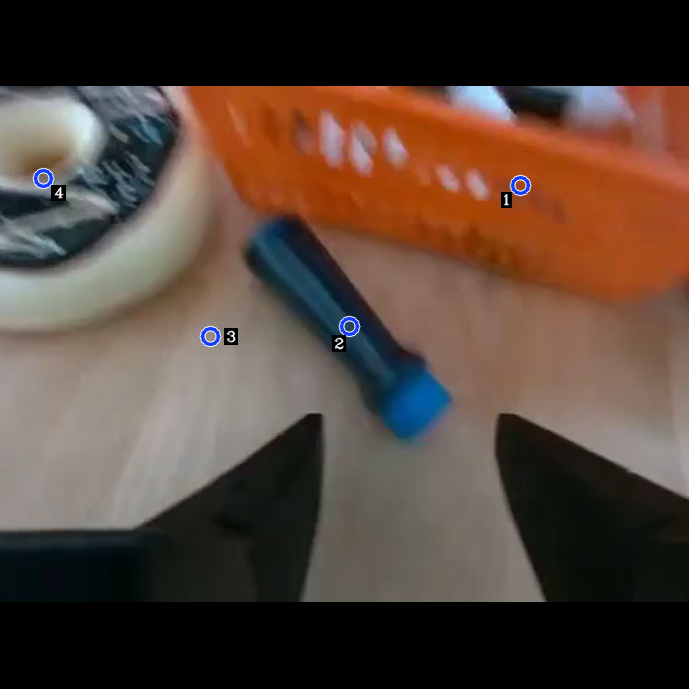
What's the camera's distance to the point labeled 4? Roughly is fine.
Approximately 107 millimeters.
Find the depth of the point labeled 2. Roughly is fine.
112 millimeters, roughly.
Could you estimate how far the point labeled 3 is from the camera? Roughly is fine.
Estimated at 125 millimeters.
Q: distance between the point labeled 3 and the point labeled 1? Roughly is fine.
Around 85 millimeters, point to point.
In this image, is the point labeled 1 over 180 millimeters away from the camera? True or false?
false
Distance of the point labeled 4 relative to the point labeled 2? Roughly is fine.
77 millimeters or so.
